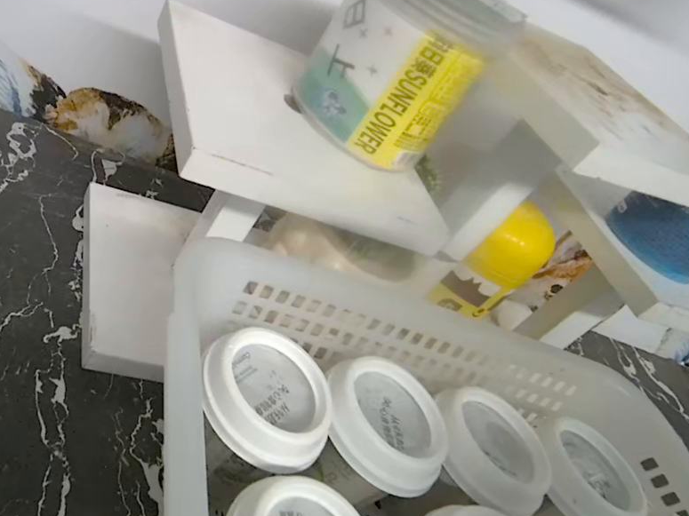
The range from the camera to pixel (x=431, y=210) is 34.7 cm.
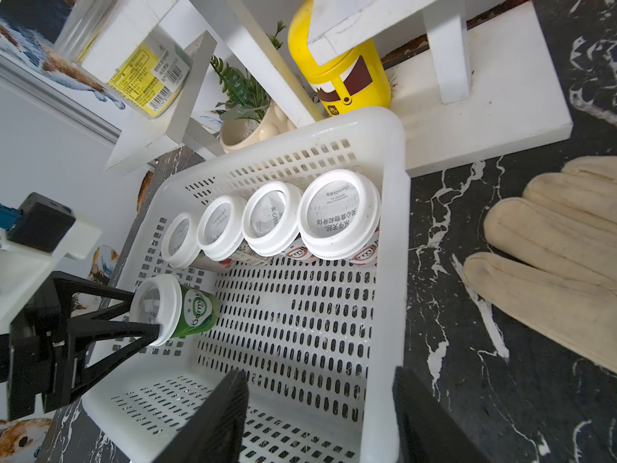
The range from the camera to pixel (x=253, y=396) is 28.2 cm.
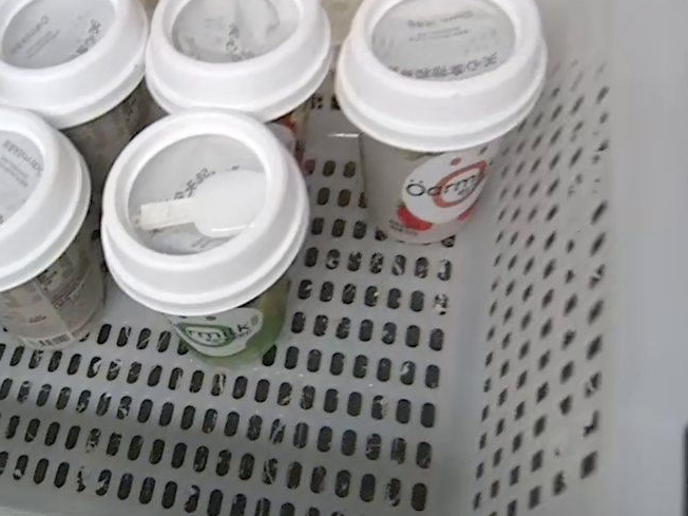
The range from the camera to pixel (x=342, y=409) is 28.2 cm.
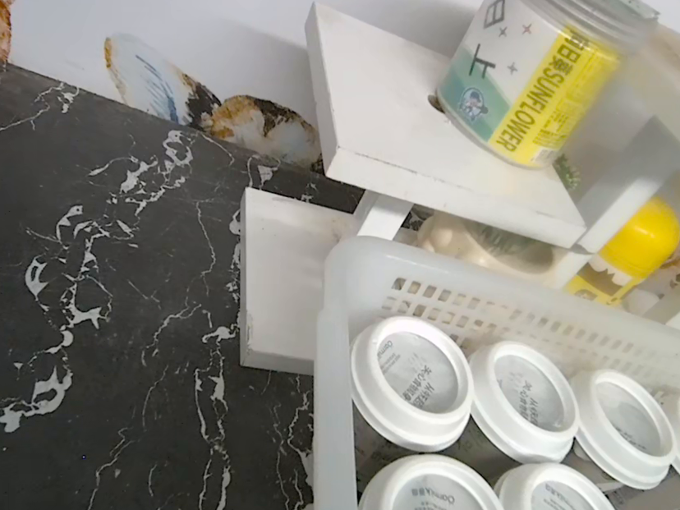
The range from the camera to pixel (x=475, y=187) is 27.7 cm.
